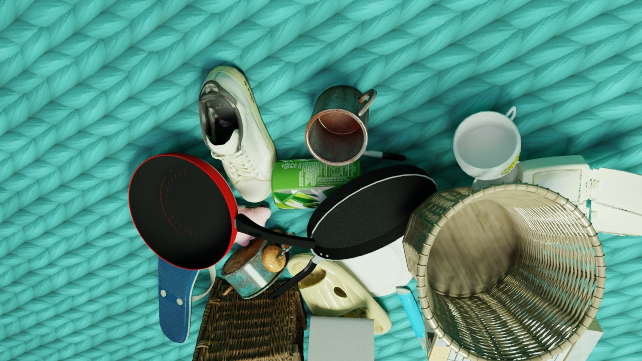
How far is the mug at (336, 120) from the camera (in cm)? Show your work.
Opposite edges: (340, 85), (340, 165)
Physical span parallel to the image plane ≈ 12.1 cm
Span in the image = 165 - 85 = 80 px
Focal length ≈ 460 px
Distance = focal length · physical span / span in the image = 460 · 12.1 / 80 = 69.6 cm
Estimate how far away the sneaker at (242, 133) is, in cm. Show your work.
Opposite edges: (210, 71), (262, 201)
Physical span parallel to the image plane ≈ 22.4 cm
Span in the image = √((262 - 210)² + (201 - 71)²) = 140 px
Distance = focal length · physical span / span in the image = 460 · 22.4 / 140 = 73.6 cm
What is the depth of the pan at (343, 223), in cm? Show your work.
Opposite edges: (269, 297), (433, 180)
Physical span parallel to the image plane ≈ 33.5 cm
Span in the image = √((433 - 269)² + (297 - 180)²) = 201 px
Distance = focal length · physical span / span in the image = 460 · 33.5 / 201 = 76.7 cm
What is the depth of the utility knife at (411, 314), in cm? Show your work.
Opposite edges: (398, 286), (427, 349)
Physical span parallel to the image plane ≈ 14.4 cm
Span in the image = √((427 - 398)² + (349 - 286)²) = 69 px
Distance = focal length · physical span / span in the image = 460 · 14.4 / 69 = 96.0 cm
